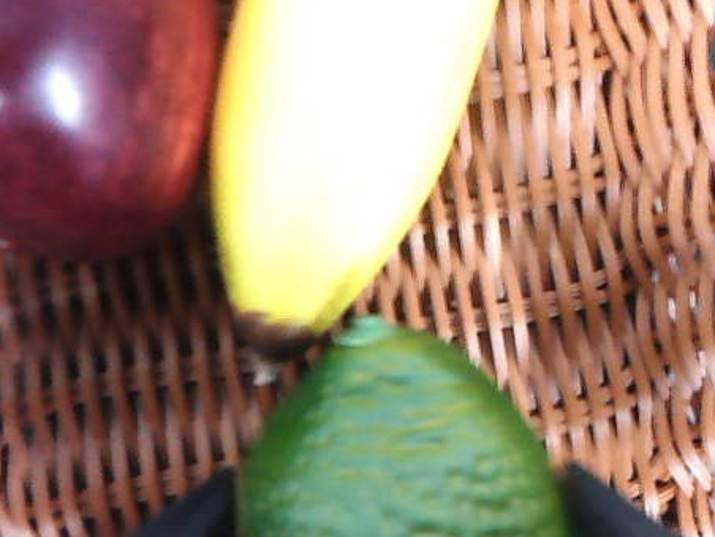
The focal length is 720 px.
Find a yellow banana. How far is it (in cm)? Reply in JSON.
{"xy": [345, 106], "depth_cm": 10.3}
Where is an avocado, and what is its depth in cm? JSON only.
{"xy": [407, 518], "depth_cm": 8.9}
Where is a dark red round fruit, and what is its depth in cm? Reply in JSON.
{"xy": [45, 81], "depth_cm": 9.1}
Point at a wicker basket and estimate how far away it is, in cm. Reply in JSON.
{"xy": [676, 247], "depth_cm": 14.0}
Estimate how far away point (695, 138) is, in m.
0.13
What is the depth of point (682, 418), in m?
0.15
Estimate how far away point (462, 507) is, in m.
0.09
